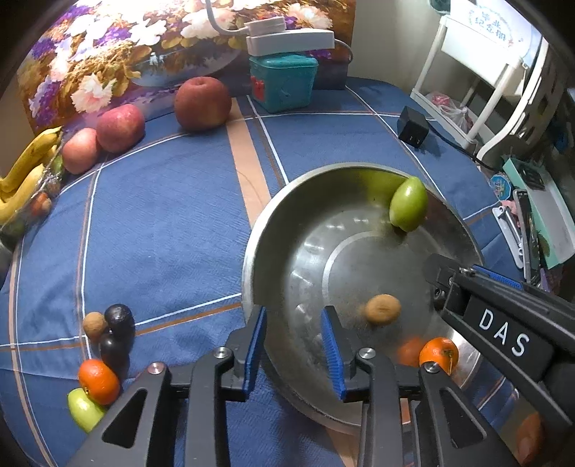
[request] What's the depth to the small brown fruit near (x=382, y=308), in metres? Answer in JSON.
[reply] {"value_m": 0.154}
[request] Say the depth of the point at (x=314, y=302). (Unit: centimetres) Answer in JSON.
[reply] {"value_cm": 16.9}
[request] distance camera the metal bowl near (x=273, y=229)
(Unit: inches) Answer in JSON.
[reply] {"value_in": 6.4}
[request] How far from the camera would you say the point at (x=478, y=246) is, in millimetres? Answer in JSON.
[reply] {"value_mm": 170}
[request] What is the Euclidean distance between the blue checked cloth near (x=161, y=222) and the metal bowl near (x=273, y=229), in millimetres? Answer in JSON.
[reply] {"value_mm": 112}
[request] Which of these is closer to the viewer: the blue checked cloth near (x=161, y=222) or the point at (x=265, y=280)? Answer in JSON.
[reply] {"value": "point at (x=265, y=280)"}
